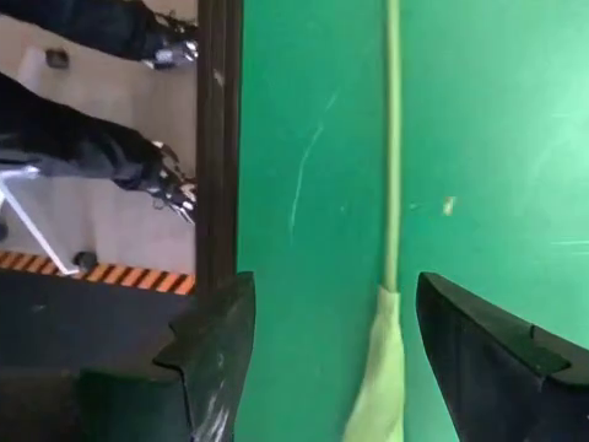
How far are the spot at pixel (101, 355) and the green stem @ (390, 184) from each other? 144.3 centimetres
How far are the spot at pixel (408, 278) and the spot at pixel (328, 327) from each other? 3.7 centimetres
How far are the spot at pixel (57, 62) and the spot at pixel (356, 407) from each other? 148.7 centimetres
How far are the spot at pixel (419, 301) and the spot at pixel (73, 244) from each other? 145.3 centimetres
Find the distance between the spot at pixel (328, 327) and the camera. 15.7 centimetres
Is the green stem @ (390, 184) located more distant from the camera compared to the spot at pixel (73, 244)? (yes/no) no
